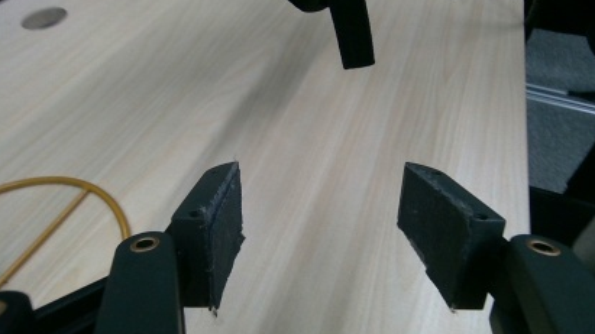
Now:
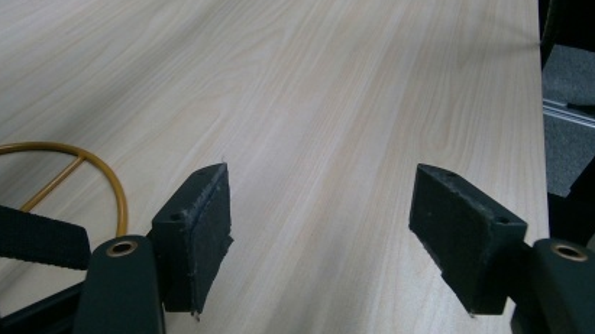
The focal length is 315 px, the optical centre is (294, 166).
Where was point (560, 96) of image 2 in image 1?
[561, 83]
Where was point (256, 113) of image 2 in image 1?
[250, 136]
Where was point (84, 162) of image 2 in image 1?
[90, 194]
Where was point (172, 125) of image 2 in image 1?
[171, 152]
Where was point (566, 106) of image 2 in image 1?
[567, 93]
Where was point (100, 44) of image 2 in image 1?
[99, 73]
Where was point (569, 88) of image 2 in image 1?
[570, 75]
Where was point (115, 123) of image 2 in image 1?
[116, 153]
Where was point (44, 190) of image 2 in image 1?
[54, 223]
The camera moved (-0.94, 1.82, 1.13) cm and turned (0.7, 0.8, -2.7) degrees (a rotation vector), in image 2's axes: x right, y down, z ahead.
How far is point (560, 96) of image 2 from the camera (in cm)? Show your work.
In image 1: (561, 83)
Lens distortion: small
With the camera's turn undone = (561, 83) rotated by (-0.7, -0.8, 2.7) degrees = (556, 100)
Shift in x = 556 − 560 = -4 px, too small to triangulate
Estimated depth ≈ 125.6 cm
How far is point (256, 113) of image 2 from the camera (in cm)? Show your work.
In image 1: (250, 136)
Lens distortion: small
With the camera's turn undone = (250, 136) rotated by (-0.7, -0.8, 2.7) degrees = (247, 138)
Shift in y = 138 − 113 = 25 px
Pixels from centre = 138 − 166 = -28 px
Depth = (focal length × move down − pixels from centre × move ahead) ÷ shift = (315 × 1.82 − (-28) × 1.13) ÷ 25 = (573.3 − (-31.64)) ÷ 25 = 604.94 ÷ 25 = 24.2 cm
